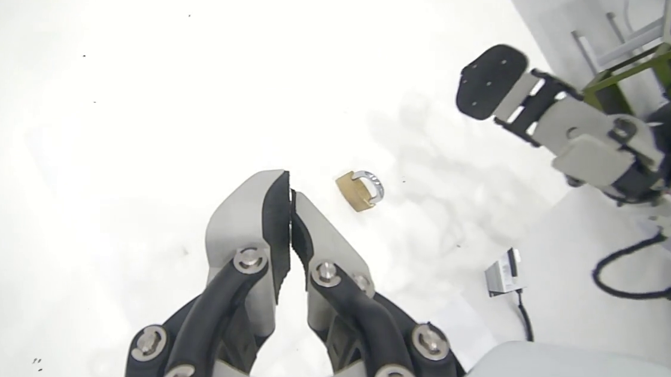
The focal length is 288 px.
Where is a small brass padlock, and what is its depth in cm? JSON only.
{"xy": [360, 189], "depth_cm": 31.9}
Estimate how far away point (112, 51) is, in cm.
28.5
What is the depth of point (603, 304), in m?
1.339
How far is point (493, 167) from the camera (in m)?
0.420
